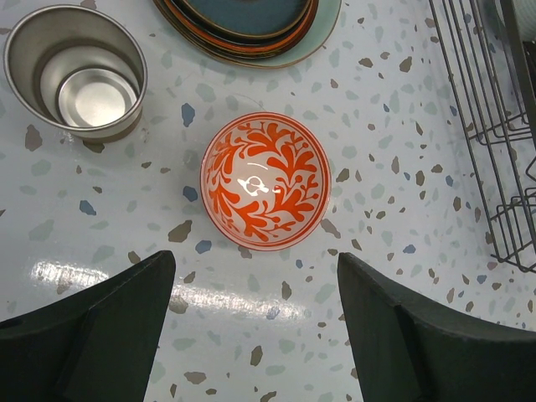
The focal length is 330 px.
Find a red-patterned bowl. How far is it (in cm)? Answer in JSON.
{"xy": [266, 177], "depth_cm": 31.5}
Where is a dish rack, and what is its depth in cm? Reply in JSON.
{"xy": [490, 64], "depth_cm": 44.6}
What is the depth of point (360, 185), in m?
0.370
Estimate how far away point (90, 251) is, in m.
0.275
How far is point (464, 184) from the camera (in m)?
0.428
